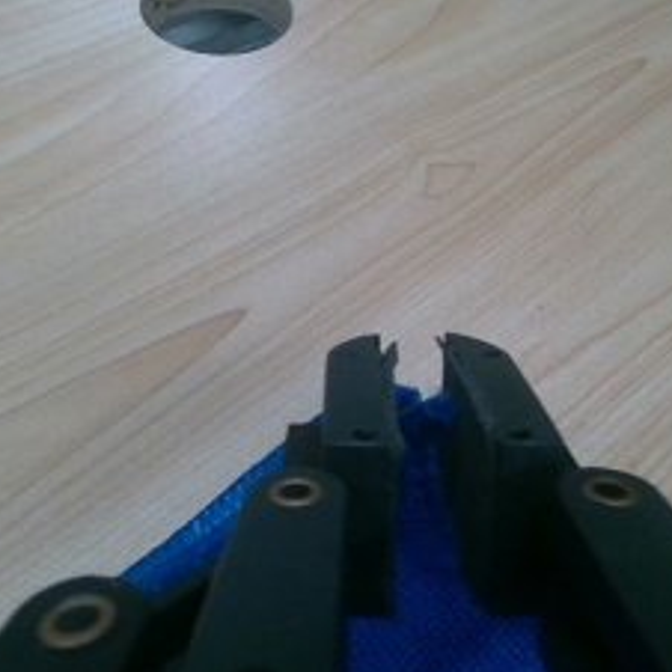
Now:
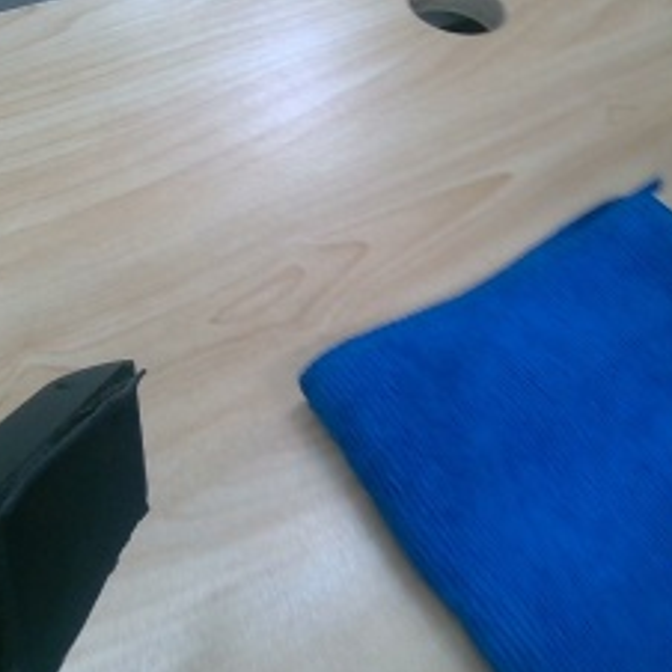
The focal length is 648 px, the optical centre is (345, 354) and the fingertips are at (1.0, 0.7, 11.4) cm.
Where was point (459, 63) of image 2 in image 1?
[200, 106]
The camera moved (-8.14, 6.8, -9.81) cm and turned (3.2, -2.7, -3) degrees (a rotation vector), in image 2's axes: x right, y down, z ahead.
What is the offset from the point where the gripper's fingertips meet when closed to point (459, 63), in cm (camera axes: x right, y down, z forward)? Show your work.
In image 1: (200, 106)
Lens distortion: small
With the camera's turn undone = (200, 106) rotated by (-3.2, 2.7, 3) degrees = (246, 142)
Parallax in x = 246 − 459 = -213 px
Pixels from centre = 246 − 345 = -99 px
Depth = (focal length × move right − pixels from centre × move ahead) ÷ parallax = (648 × (-8.14) − (-99) × (-9.81)) ÷ (-213) = (-5274.72 − 971.19) ÷ (-213) = -6245.91 ÷ (-213) = 29.3 cm
Right of the camera = (x − centre x) × depth ÷ focal length = (459 − 345) × 29.3 ÷ 648 = 5.2 cm
Down from the camera = (y − centre y) × depth ÷ focal length = (63 − 354) × 29.3 ÷ 648 = -13.2 cm
From the fingertips = (right, down, depth) − fingertips = (5.2, -13.2, 29.3) − (1.0, 0.7, 11.4) = (4.2, -13.9, 17.9) cm
Between the fingers? no
